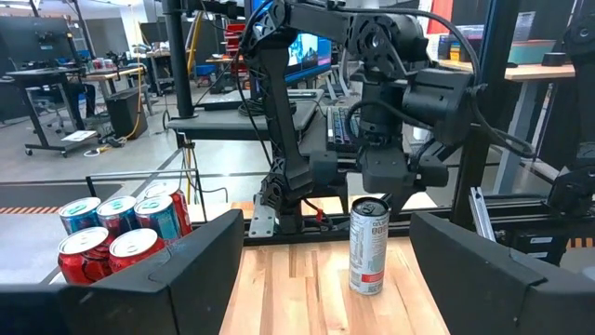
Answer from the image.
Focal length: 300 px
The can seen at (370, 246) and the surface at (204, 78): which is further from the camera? I'd go with the surface at (204, 78).
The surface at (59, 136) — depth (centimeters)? Looks like 388.4 cm.
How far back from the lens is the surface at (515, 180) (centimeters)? About 257.2 cm from the camera.
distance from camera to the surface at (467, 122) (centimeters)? Roughly 33.8 cm.
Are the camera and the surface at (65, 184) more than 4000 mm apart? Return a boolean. False
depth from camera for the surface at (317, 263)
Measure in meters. The depth is 0.563 m.
